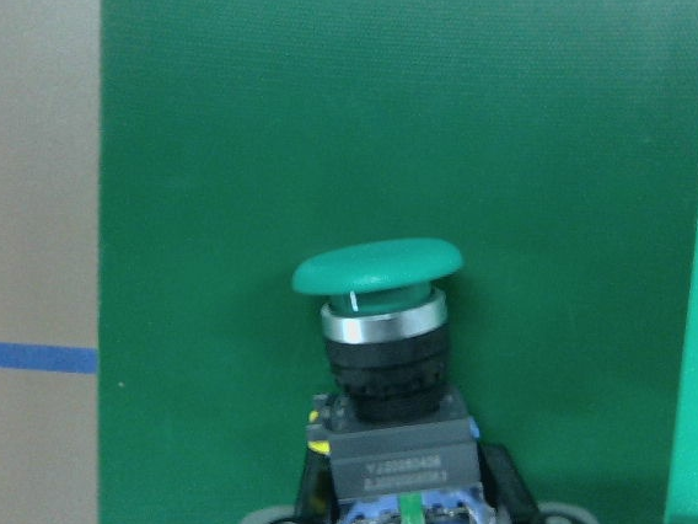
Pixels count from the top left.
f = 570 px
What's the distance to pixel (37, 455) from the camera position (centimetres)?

Around 22.6 cm

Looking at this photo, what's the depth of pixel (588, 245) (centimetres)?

Around 14.4 cm

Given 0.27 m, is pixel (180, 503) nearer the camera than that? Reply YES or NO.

YES

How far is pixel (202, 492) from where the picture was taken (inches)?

Around 6.0 in

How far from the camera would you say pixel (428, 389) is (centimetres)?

Around 12.9 cm

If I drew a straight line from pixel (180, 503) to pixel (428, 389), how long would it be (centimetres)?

Around 7.6 cm

